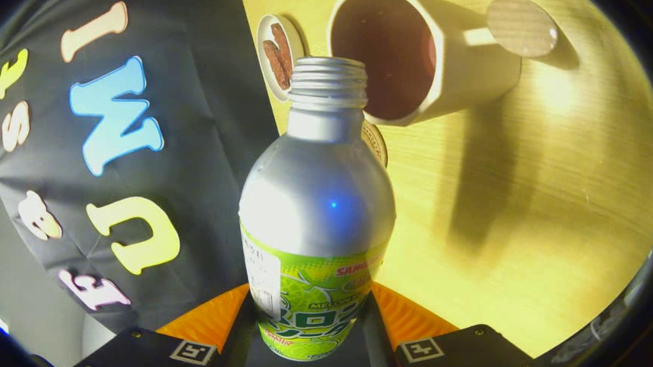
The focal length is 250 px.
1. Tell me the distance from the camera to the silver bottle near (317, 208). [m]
0.076 metres
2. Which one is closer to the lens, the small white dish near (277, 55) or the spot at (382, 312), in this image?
the spot at (382, 312)
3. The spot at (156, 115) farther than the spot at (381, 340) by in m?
0.509 metres
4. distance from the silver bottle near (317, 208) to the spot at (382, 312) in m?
0.078 metres
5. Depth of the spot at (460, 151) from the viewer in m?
0.203 metres
